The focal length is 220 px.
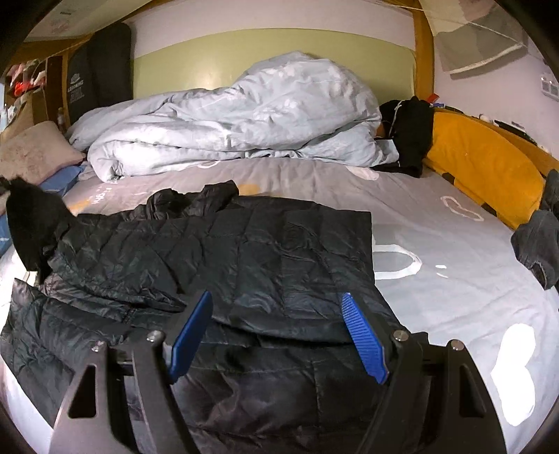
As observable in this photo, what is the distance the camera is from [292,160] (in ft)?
1.854

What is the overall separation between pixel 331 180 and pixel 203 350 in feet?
1.372

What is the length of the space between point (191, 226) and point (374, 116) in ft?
1.897

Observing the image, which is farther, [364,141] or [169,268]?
[364,141]

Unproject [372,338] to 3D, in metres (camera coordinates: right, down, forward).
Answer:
(0.039, 0.042, 0.075)

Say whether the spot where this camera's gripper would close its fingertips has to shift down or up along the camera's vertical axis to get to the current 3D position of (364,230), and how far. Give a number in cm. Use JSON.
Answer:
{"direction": "up", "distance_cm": 4.4}

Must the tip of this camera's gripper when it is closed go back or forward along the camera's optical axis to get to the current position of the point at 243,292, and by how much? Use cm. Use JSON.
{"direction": "forward", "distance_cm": 5.7}

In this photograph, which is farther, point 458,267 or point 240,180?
point 240,180

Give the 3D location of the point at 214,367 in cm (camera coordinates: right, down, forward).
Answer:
(-4.1, 8.5, 11.5)

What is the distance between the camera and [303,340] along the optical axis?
0.440 ft

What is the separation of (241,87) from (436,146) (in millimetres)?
665

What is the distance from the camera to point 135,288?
0.628 ft

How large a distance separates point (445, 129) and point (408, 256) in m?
0.578

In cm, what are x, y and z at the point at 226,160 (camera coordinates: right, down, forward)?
(-14.9, -21.8, 58.2)

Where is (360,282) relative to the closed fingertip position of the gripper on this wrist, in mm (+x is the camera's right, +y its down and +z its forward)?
(74, 6, 54)

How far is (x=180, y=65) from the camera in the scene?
653 millimetres

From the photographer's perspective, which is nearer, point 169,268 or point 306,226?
point 169,268

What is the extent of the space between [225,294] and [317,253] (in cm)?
10.0

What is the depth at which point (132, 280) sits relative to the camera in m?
0.202

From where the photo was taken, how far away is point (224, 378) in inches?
4.25

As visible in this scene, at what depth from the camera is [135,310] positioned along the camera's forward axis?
0.172 meters

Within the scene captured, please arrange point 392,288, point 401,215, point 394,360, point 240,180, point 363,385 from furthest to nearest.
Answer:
point 240,180
point 401,215
point 392,288
point 363,385
point 394,360

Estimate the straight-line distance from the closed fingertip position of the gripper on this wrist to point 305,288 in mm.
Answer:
59

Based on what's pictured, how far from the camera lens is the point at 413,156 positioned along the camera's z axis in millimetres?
528

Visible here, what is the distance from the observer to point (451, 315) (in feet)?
0.531

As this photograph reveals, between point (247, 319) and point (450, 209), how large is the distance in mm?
470

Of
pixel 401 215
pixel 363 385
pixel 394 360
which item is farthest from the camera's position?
pixel 401 215
